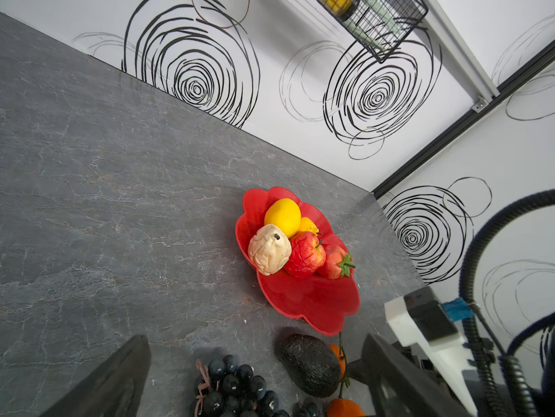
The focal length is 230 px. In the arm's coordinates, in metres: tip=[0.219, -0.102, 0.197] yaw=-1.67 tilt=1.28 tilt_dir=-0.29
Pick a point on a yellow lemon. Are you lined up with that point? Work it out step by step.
Yellow lemon: at (283, 213)
Spot straight below the gripper: (140, 405)
Error right in the picture: about 0.146 m
Error up in the picture: about 0.248 m
Picture right, in the arm's axes = (cos(yaw), sin(yaw)) = (cos(-1.67), sin(-1.67)) = (-0.099, -0.995)
Picture up, in the arm's axes = (-sin(yaw), cos(yaw)) = (0.995, -0.099)
Move = error right * picture right + error up * picture up = 0.146 * (-0.099, -0.995) + 0.248 * (0.995, -0.099) = (0.232, -0.170) m
Target = tip + move = (0.219, -0.102) + (0.232, -0.170) = (0.451, -0.272) m
Length of the move = sqrt(0.232^2 + (-0.170)^2) = 0.288 m
Lined up (within 0.02 m)? 0.288 >= 0.02, so no
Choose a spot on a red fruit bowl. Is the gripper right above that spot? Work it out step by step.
Red fruit bowl: at (313, 299)
Spot straight below the gripper: (140, 405)
Error right in the picture: about 0.239 m
Error up in the picture: about 0.145 m
Picture right, in the arm's axes = (cos(yaw), sin(yaw)) = (cos(-1.67), sin(-1.67)) = (-0.099, -0.995)
Picture up, in the arm's axes = (-sin(yaw), cos(yaw)) = (0.995, -0.099)
Move = error right * picture right + error up * picture up = 0.239 * (-0.099, -0.995) + 0.145 * (0.995, -0.099) = (0.121, -0.252) m
Target = tip + move = (0.219, -0.102) + (0.121, -0.252) = (0.340, -0.354) m
Length of the move = sqrt(0.121^2 + (-0.252)^2) = 0.280 m
Lined up (within 0.02 m)? 0.280 >= 0.02, so no
